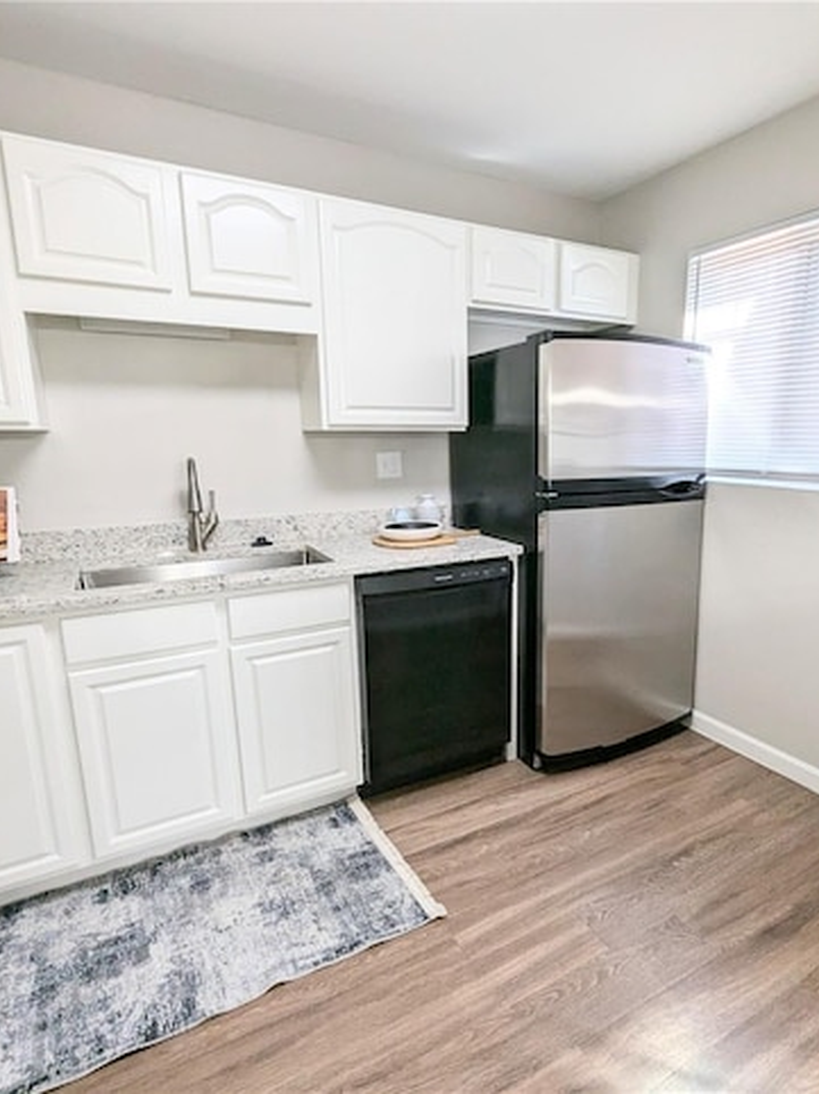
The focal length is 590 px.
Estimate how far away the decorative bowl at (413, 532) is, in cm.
239.8
